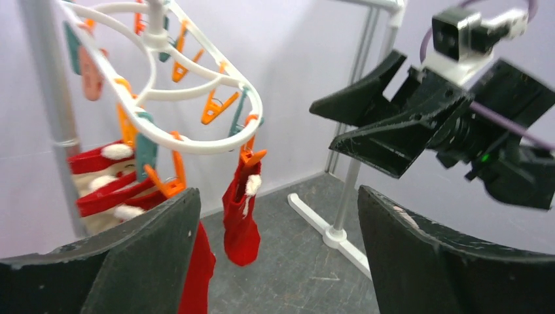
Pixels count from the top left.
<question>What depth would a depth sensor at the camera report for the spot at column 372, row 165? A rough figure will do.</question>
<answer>11 in</answer>
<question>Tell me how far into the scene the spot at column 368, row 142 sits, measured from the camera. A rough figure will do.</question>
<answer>11 in</answer>
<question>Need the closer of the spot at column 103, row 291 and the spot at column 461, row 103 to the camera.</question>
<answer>the spot at column 103, row 291</answer>
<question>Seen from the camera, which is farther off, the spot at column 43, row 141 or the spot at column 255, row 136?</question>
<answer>the spot at column 255, row 136</answer>
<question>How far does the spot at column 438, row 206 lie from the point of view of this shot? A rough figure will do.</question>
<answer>32 in</answer>
